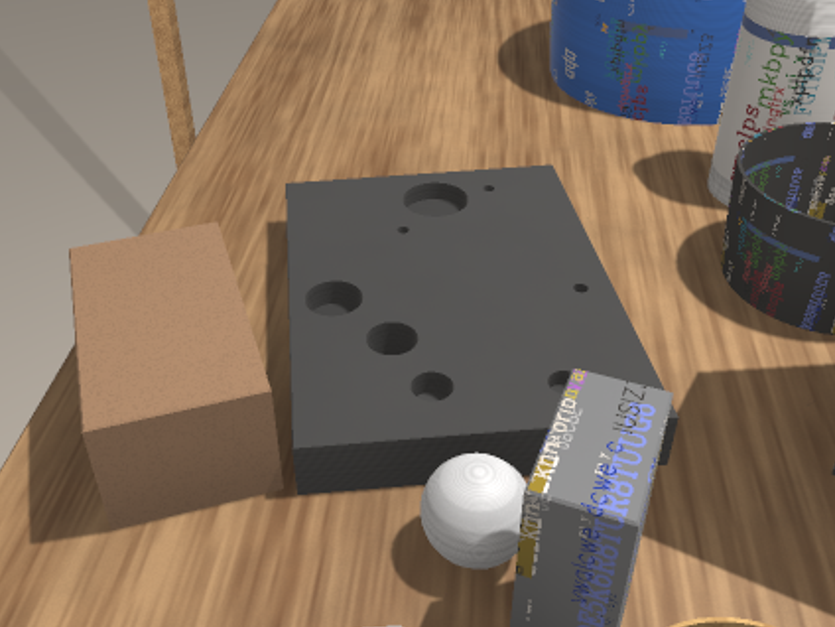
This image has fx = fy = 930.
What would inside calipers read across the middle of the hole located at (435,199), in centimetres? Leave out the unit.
3.4
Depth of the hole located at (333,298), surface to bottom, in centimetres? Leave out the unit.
1.3
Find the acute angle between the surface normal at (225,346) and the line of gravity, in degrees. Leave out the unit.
0
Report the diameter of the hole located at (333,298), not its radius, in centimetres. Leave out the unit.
2.6
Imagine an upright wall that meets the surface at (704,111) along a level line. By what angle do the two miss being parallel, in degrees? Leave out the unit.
5
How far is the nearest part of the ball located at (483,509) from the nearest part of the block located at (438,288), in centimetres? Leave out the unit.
1.2
